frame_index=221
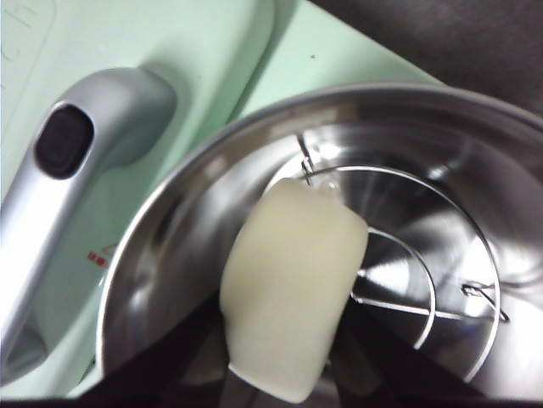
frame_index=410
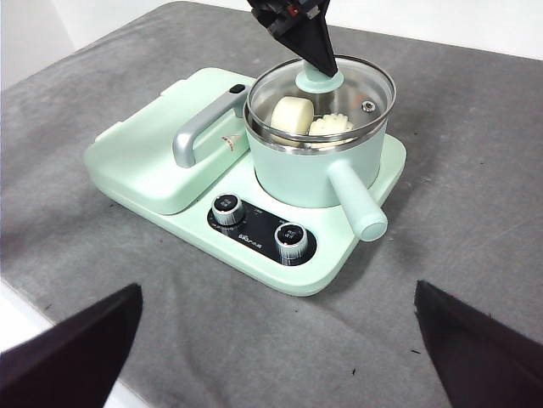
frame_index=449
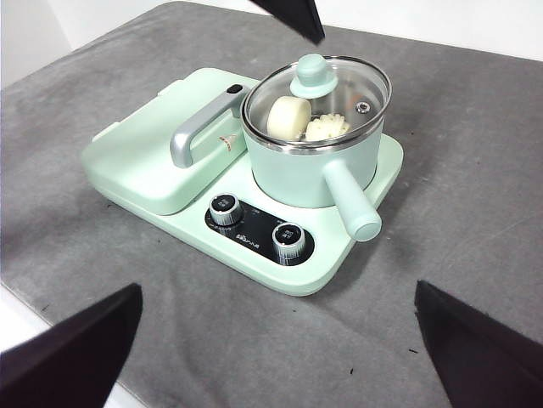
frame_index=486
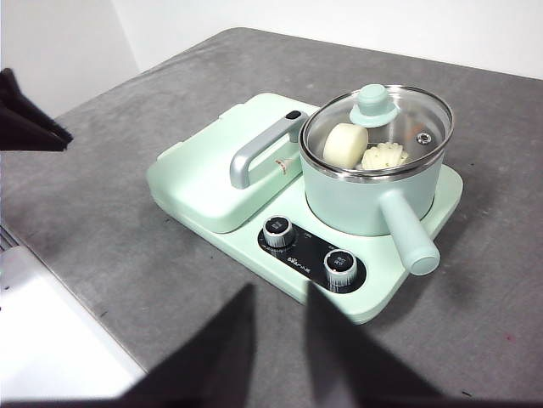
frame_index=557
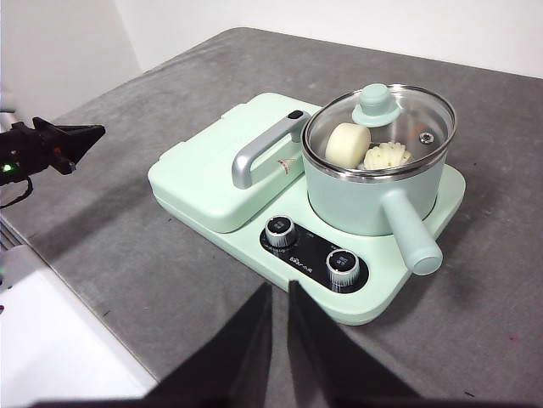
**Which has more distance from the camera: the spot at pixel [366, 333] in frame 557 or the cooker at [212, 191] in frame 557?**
The cooker at [212, 191] in frame 557

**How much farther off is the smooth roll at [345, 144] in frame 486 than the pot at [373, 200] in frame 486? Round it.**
Approx. 6 centimeters

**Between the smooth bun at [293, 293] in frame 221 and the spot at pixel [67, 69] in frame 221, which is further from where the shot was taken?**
The spot at pixel [67, 69] in frame 221

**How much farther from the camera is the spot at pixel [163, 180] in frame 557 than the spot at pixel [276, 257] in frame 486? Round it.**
8 centimeters

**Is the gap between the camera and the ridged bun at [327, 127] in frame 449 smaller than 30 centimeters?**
No

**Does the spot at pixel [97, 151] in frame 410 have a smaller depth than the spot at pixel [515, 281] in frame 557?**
No

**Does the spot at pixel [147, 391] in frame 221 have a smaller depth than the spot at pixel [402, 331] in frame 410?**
Yes

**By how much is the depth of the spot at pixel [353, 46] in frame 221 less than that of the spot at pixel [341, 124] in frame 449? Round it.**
24 centimeters

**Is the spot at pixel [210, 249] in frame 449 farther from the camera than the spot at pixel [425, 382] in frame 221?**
Yes

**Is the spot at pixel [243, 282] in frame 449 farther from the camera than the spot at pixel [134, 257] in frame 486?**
No

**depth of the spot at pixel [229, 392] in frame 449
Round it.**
Approx. 36 centimeters

